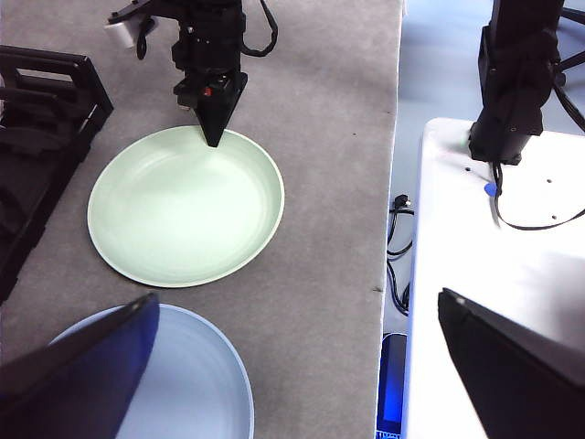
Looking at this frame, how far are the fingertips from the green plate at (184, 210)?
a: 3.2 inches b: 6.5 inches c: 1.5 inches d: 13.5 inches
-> d
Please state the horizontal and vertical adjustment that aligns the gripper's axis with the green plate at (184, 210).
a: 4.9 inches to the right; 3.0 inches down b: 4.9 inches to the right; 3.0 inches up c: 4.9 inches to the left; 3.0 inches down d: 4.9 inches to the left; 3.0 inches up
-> c
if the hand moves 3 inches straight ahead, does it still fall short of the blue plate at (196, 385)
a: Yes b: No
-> a
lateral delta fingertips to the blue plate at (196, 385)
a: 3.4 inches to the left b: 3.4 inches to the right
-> a
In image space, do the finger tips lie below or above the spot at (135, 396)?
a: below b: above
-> b
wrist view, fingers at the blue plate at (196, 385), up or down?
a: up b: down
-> b
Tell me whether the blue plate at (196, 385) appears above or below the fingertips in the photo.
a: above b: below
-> b
